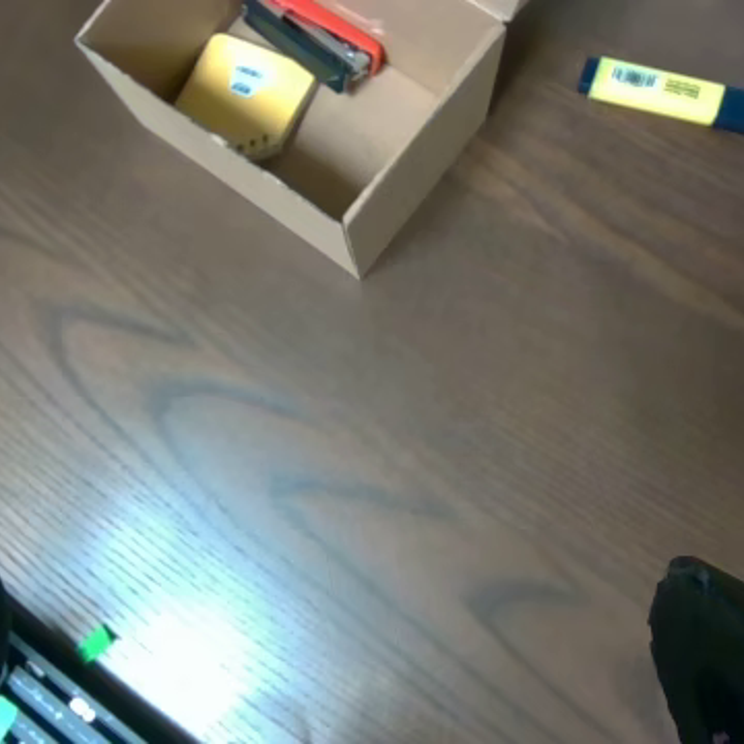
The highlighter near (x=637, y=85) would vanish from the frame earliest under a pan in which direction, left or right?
left
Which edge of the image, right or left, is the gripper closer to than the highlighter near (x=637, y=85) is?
left
